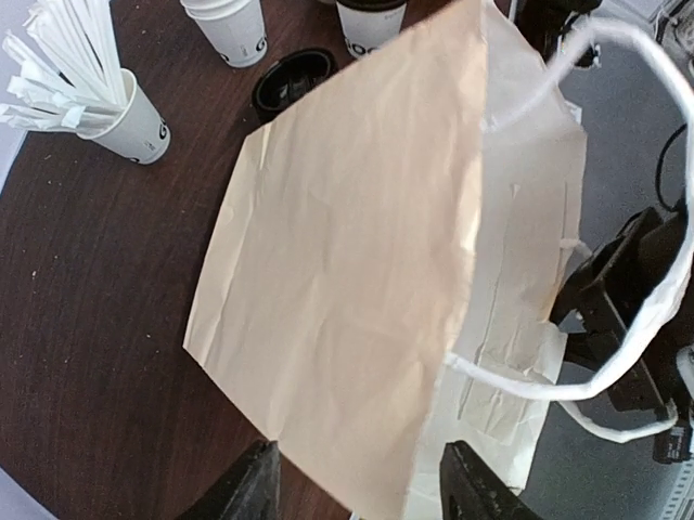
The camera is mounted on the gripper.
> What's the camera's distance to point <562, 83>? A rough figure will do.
About 16in from the camera.
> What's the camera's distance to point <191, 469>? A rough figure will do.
About 14in from the camera.
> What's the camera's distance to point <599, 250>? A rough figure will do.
About 6in from the camera.
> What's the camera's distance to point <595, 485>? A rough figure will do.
About 13in from the camera.
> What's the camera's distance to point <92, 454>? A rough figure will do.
About 14in from the camera.
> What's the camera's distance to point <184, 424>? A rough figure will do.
About 14in from the camera.
